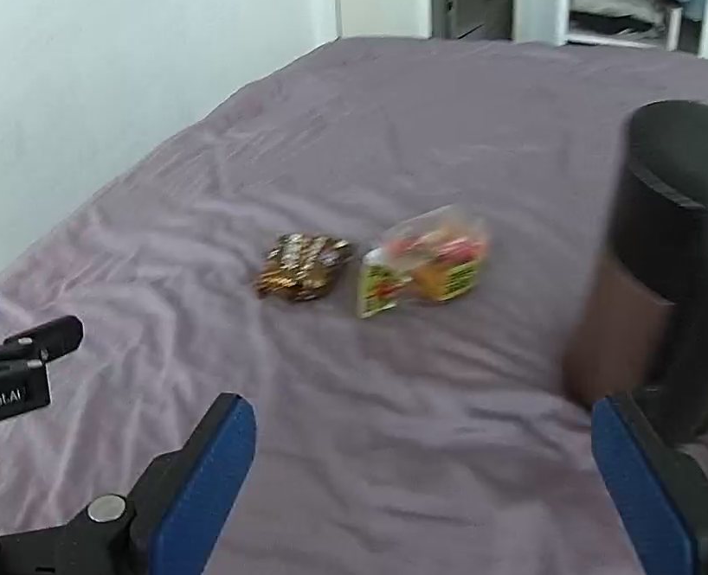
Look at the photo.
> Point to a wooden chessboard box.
Not in frame.
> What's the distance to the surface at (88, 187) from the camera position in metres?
~1.362 metres.
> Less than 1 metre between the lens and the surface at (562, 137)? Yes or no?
Yes.
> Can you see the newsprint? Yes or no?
No.
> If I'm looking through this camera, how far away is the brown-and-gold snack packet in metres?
~0.506 metres.
